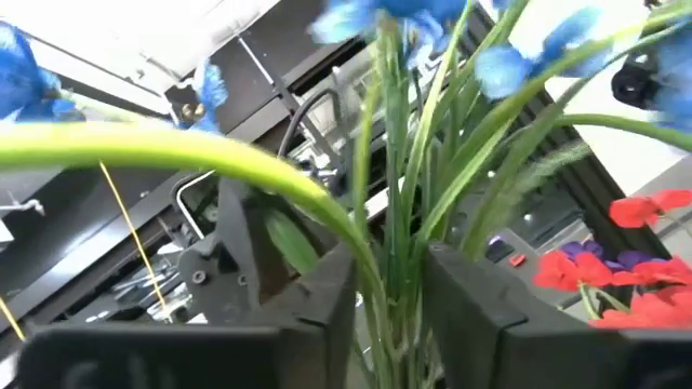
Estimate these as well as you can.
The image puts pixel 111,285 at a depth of 316 cm.
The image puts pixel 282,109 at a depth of 303 cm.
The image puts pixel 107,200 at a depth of 306 cm.
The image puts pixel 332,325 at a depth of 7 cm.
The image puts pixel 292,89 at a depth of 305 cm.
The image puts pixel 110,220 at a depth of 302 cm.
